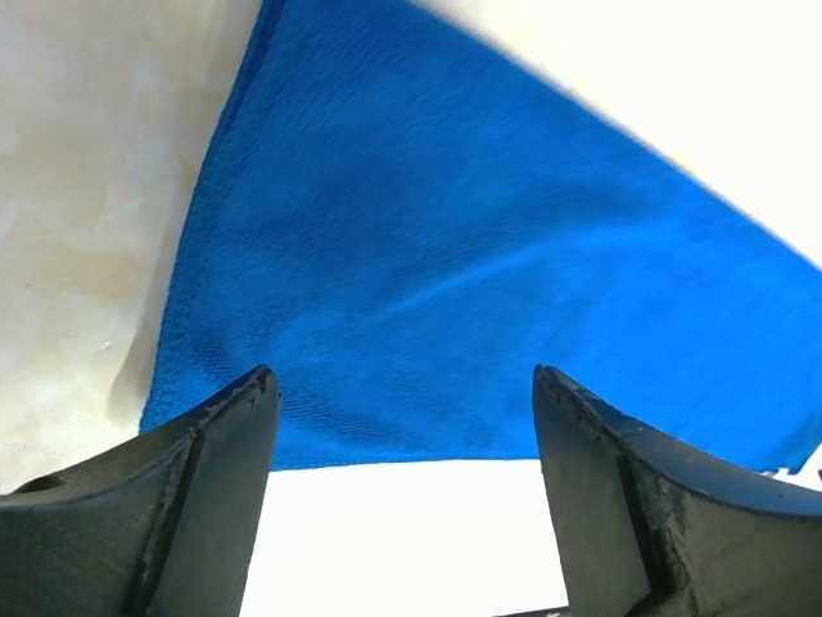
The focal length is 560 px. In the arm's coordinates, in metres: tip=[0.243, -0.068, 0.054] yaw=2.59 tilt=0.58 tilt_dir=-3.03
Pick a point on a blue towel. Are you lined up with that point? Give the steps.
Blue towel: at (442, 238)
Going straight down, the gripper lands at: (345, 309)
Offset right in the picture ≈ 0.035 m
Offset up in the picture ≈ 0.019 m
Picture right, in the arm's axes = (cos(yaw), sin(yaw)) = (cos(2.59), sin(2.59)) = (-0.852, 0.524)
Picture up, in the arm's axes = (-sin(yaw), cos(yaw)) = (-0.524, -0.852)
Move = offset right · picture right + offset up · picture up = 0.035 · (-0.852, 0.524) + 0.019 · (-0.524, -0.852) = (-0.040, 0.002) m
Goal = tip + move = (0.243, -0.068) + (-0.040, 0.002) = (0.203, -0.066) m
Distance to move = √((-0.040)² + 0.002²) = 0.040 m
Lined up (within 0.02 m)? 0.040 ≥ 0.02, so no
